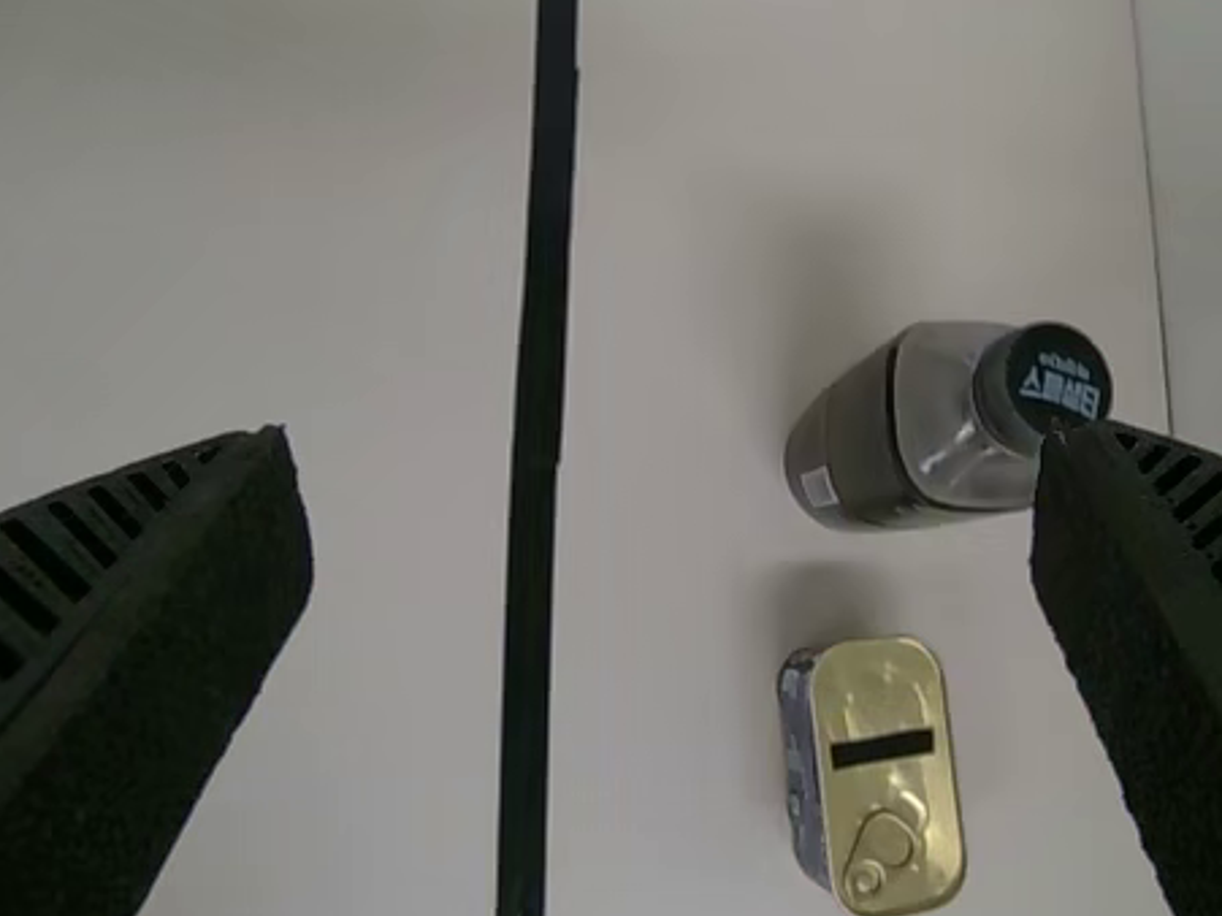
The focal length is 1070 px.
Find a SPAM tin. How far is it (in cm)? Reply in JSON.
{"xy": [892, 781], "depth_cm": 40.1}
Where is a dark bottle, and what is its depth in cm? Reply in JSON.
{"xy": [865, 445], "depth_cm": 37.4}
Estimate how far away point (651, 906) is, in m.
0.41
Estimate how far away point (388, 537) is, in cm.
40.8
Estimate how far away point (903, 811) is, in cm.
39.9
